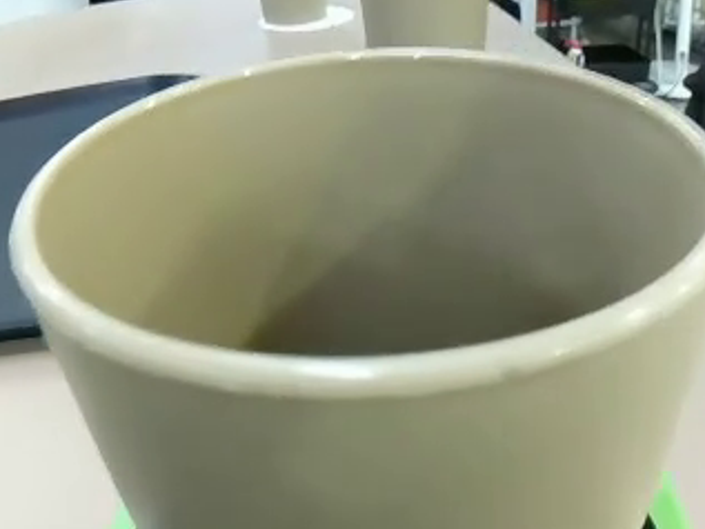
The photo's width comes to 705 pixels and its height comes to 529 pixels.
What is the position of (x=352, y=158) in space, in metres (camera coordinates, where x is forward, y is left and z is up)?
(0.122, 0.000, 0.016)

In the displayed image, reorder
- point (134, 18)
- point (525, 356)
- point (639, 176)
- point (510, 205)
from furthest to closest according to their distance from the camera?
point (134, 18)
point (510, 205)
point (639, 176)
point (525, 356)

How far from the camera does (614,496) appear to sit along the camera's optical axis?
75mm

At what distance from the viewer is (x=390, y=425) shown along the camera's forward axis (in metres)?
0.060

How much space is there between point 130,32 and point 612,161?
0.793 metres

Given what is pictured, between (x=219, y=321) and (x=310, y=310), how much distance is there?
0.016 meters

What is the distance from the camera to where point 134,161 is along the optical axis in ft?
0.340

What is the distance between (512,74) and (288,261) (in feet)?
0.148

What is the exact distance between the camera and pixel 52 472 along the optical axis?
0.892ft

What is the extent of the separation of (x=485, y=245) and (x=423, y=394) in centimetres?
6.8

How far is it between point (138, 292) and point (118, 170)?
0.017 m

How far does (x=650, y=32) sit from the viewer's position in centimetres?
290.8

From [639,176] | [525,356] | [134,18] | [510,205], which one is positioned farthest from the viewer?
[134,18]

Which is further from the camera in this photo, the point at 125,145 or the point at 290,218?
the point at 290,218

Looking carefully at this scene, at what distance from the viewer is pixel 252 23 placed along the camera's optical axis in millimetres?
789

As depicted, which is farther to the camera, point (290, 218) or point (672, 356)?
point (290, 218)

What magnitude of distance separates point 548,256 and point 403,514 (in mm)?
61

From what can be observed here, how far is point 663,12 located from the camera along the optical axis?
2.881 m

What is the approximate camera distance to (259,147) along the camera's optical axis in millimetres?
117

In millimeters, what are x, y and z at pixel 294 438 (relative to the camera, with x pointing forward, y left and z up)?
(62, 5, -14)

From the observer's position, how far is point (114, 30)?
2.717ft

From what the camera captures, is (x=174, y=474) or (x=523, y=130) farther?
(x=523, y=130)

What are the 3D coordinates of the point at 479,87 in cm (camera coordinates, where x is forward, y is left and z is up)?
(11.4, -1.8, 2.6)
